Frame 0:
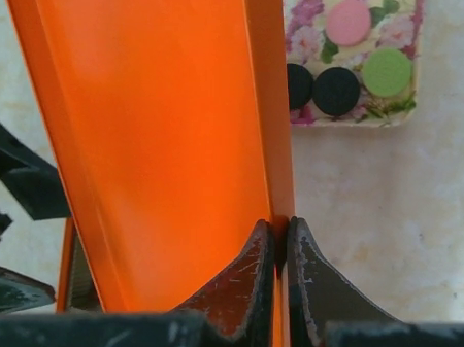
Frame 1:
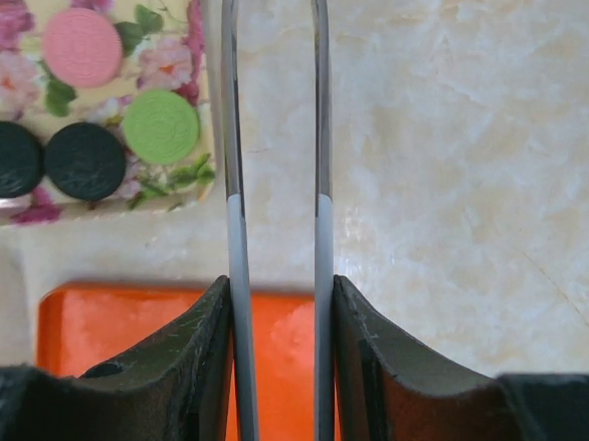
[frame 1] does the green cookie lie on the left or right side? left
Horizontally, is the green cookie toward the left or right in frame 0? right
